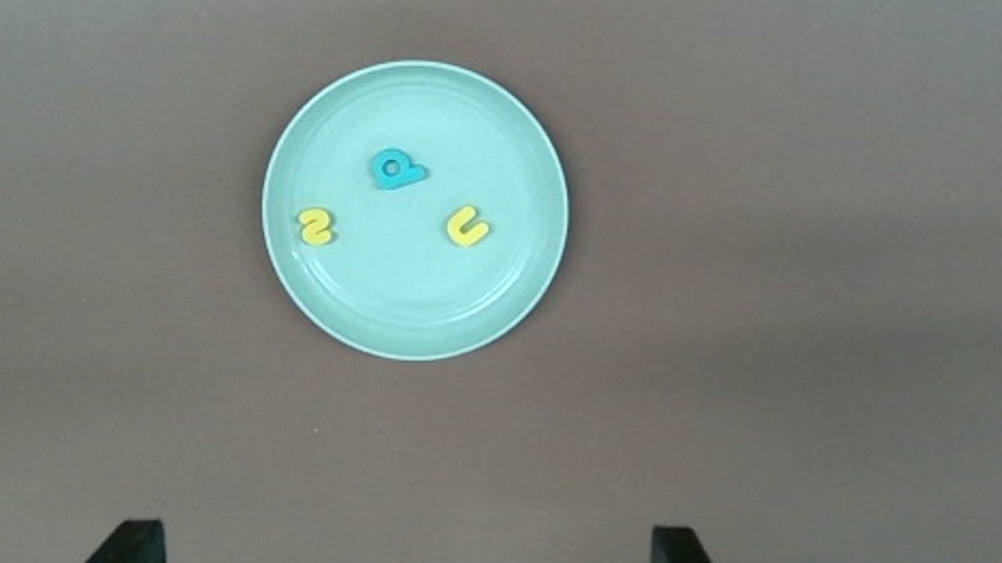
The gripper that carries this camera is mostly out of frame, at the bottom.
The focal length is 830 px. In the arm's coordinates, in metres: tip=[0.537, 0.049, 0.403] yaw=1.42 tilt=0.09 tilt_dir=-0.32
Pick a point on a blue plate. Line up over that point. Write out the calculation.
Blue plate: at (414, 199)
Spot straight below the gripper: (456, 212)
Gap right in the image ≈ -0.028 m
Gap up in the image ≈ 0.009 m
Image right, in the arm's axes = (cos(yaw), sin(yaw)) = (cos(1.42), sin(1.42)) = (0.150, 0.989)
Image up, in the arm's axes = (-sin(yaw), cos(yaw)) = (-0.989, 0.150)
Move = gap right * image right + gap up * image up = -0.028 * (0.150, 0.989) + 0.009 * (-0.989, 0.150) = (-0.013, -0.026) m
New position = tip + move = (0.537, 0.049) + (-0.013, -0.026) = (0.524, 0.023) m
Length of the move = sqrt((-0.013)^2 + (-0.026)^2) = 0.029 m
Lined up already (within 0.02 m)? 0.029 >= 0.02, so no
